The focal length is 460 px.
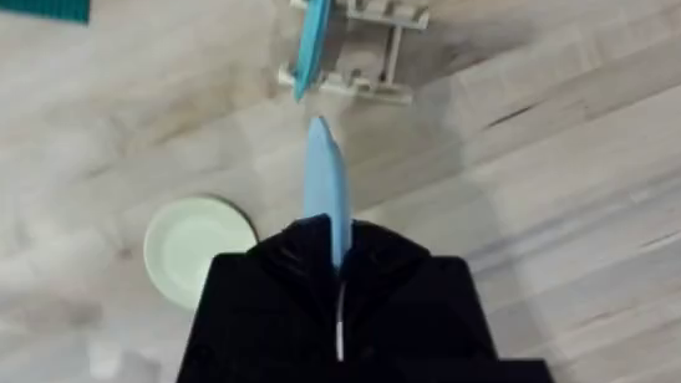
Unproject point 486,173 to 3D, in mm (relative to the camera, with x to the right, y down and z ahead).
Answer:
(142, -18, 448)

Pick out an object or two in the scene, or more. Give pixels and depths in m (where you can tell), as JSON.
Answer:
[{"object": "light blue plate", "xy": [328, 192]}, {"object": "dish rack", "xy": [369, 44], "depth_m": 0.430}, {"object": "teal plate", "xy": [313, 31], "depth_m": 0.328}]

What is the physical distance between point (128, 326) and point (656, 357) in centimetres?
55.1

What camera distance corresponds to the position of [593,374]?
1.570 feet

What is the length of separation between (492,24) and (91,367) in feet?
1.757

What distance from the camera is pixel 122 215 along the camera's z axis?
1.494 feet

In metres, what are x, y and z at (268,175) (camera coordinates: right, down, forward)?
(-0.071, -0.015, 0.449)

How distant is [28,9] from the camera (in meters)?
0.424

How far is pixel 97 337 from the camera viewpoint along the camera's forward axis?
47.5 centimetres

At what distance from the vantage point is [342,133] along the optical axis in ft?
1.453

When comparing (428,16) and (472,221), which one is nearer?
(428,16)

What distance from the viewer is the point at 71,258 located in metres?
0.462

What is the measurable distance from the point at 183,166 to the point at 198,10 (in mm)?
148

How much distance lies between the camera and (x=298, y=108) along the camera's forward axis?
0.439 meters

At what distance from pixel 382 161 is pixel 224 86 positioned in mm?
168

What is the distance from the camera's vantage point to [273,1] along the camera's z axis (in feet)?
1.394
